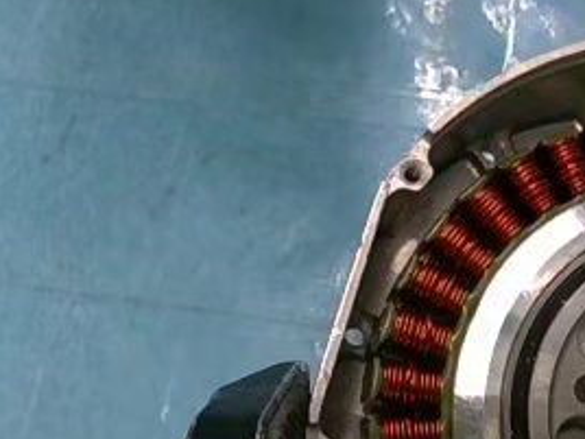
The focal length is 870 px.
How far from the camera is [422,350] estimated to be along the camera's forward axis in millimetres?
105

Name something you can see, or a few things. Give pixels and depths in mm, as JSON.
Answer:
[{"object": "motor housing", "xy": [572, 422], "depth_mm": 100}]

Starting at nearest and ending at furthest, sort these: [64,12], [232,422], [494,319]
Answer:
[232,422] < [494,319] < [64,12]

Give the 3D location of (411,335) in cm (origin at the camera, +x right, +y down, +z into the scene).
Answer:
(1.5, 1.5, 10.6)

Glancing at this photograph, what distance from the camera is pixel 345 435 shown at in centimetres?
10.6

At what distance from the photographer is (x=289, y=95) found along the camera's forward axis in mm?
156

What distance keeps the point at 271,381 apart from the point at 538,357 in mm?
32

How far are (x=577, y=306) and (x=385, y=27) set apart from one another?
0.247 ft

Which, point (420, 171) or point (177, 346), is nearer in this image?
point (420, 171)

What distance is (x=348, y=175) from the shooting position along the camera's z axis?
0.488ft

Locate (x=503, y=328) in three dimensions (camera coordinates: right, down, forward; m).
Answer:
(0.026, 0.013, 0.102)

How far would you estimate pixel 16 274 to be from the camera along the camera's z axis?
14.9 cm

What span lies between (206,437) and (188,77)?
0.09 metres

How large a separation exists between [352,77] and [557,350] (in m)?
0.07

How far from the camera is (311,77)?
157 millimetres

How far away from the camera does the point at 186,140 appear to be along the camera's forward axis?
6.10 inches

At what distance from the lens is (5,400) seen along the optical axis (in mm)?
141
